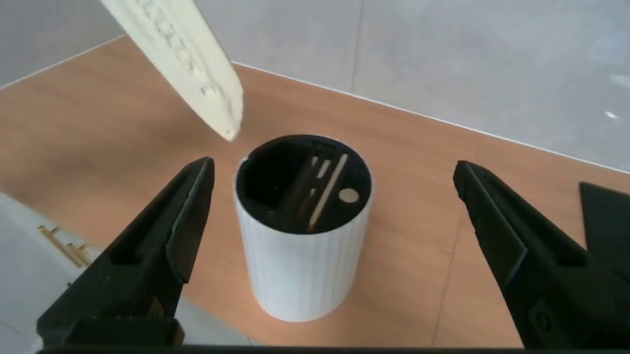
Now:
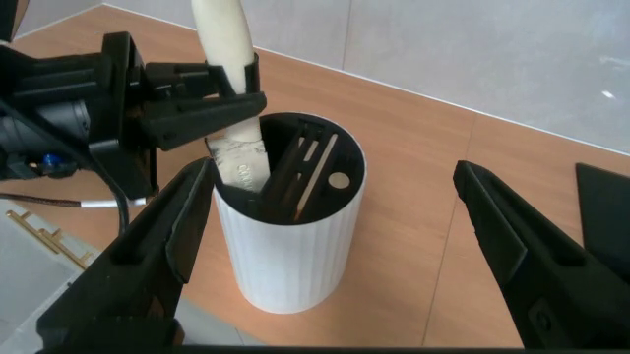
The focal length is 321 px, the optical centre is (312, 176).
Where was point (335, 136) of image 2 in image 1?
[345, 155]
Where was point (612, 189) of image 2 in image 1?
[617, 207]
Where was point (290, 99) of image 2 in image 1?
[302, 121]
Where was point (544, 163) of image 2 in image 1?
[549, 182]
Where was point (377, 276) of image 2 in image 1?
[385, 290]
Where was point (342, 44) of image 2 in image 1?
[351, 69]
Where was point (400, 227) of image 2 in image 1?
[407, 243]
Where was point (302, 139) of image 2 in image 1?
[315, 158]
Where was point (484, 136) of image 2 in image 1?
[489, 155]
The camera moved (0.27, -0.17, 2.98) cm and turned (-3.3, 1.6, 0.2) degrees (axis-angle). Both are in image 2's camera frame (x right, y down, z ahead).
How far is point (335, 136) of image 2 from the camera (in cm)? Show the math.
Match in image 1: (345, 155)
Lens distortion: small
With the camera's turn undone = (345, 155) rotated by (3.3, -1.6, -0.2) degrees = (336, 136)
Shift in x = 336 - 335 = 1 px, too small to triangulate
Estimated depth ≈ 32.8 cm
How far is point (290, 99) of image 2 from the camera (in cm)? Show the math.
Match in image 1: (302, 121)
Lens distortion: small
With the camera's turn undone = (302, 121) rotated by (3.3, -1.6, -0.2) degrees = (293, 102)
Shift in x = 293 - 290 = 3 px, too small to triangulate
Estimated depth ≈ 71.2 cm
